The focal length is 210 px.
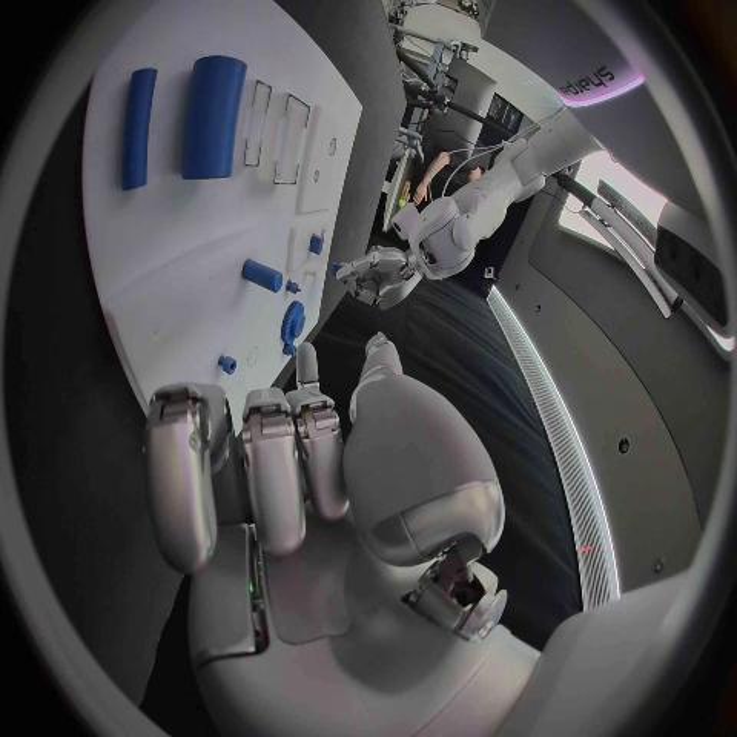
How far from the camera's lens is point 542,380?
142.7 cm

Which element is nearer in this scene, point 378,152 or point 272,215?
point 272,215

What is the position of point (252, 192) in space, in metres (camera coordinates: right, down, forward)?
(-0.092, -0.117, 0.135)

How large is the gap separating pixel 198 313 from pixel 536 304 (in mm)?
2697

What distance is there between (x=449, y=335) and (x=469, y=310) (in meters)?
0.909

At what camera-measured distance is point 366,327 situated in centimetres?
117.7

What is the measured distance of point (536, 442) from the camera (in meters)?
1.127

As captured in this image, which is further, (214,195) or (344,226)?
(344,226)

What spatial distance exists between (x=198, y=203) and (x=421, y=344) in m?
1.285

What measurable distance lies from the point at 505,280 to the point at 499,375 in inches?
72.82

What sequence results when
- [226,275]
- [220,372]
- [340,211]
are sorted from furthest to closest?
[340,211] → [220,372] → [226,275]

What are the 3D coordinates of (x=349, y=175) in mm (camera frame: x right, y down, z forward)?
(-25, -290, 327)

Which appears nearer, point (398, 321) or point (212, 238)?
point (212, 238)

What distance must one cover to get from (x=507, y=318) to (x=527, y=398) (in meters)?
1.163

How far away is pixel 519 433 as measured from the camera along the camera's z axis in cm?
112.5

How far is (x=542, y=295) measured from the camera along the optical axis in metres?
1.704

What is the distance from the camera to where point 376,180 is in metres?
0.507

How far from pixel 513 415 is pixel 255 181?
5.367 ft

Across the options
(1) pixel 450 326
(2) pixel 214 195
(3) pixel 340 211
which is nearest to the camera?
(2) pixel 214 195

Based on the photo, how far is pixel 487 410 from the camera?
113.4 cm

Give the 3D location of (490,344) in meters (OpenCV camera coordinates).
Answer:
(1.262, -0.182, 1.813)

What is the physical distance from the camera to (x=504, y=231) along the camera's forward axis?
2.543 meters

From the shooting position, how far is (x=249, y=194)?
13.3 cm
